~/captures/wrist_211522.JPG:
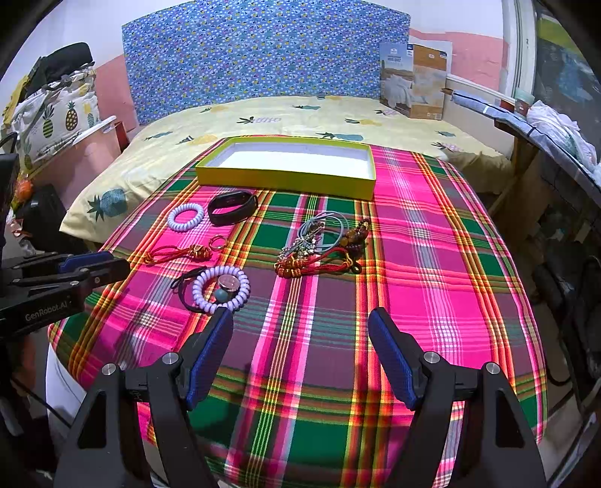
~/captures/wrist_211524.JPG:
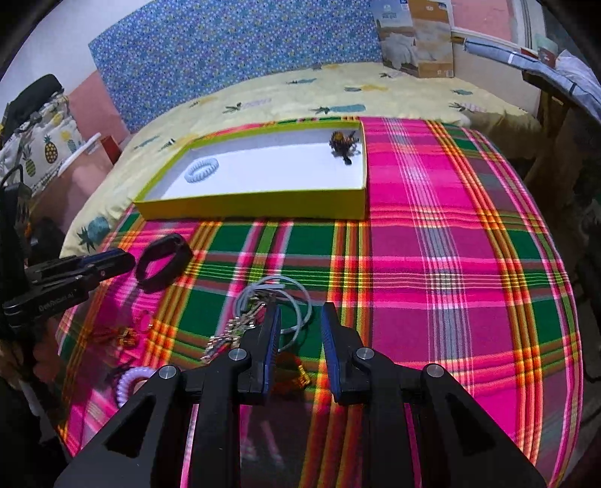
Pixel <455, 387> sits 54 mm from the camera.
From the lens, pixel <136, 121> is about 1028 mm away.
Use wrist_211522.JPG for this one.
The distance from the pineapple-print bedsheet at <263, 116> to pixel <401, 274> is 1036 mm.
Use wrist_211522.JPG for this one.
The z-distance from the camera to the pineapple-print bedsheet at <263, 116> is 962 mm.
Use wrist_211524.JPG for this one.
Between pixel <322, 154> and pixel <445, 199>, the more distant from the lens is pixel <322, 154>.
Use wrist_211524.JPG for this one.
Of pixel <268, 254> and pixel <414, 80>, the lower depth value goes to pixel <268, 254>.
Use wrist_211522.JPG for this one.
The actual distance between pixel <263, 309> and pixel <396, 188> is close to 283 mm.
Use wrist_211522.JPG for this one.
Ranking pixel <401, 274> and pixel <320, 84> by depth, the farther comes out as pixel <320, 84>.
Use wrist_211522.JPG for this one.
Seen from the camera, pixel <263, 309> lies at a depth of 194 mm.
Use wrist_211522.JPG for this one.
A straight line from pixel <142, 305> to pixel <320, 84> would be 1625 mm long.
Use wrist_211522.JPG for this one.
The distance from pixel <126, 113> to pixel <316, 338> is 1734 mm.
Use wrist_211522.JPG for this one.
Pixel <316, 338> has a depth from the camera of 175 mm.
